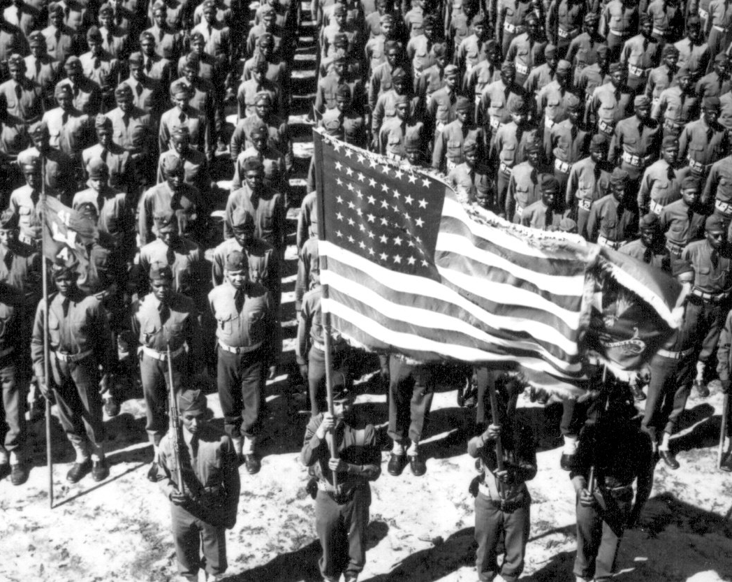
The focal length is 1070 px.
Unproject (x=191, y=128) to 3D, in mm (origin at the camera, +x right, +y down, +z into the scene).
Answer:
(-2240, -2085, 13777)

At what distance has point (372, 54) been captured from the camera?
1704 centimetres

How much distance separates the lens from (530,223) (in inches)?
466

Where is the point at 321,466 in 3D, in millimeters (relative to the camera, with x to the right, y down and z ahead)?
(-351, 1393, 8583)

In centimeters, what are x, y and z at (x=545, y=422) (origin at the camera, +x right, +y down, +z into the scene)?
(192, 141, 1149)

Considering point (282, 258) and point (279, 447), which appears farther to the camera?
point (282, 258)

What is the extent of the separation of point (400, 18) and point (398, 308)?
12.0 meters

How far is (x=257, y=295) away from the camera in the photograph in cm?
1039

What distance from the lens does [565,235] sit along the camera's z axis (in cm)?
659

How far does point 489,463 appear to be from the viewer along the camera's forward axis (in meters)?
8.52

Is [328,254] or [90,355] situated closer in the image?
[328,254]

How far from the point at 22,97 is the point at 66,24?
273 centimetres

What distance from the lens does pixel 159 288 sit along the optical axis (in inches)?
400

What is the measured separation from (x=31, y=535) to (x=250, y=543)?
200 cm

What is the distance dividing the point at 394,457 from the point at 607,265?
4723 mm

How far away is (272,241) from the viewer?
40.4 feet

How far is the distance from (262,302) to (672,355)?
13.2ft

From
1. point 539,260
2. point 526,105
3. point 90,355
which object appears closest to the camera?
point 539,260

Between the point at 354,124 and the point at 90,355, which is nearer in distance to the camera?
the point at 90,355

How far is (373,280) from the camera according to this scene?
22.9 feet

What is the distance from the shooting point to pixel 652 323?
6542mm

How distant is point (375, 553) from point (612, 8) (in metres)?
12.1

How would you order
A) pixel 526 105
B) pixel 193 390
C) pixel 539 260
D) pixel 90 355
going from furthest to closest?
pixel 526 105 → pixel 90 355 → pixel 193 390 → pixel 539 260
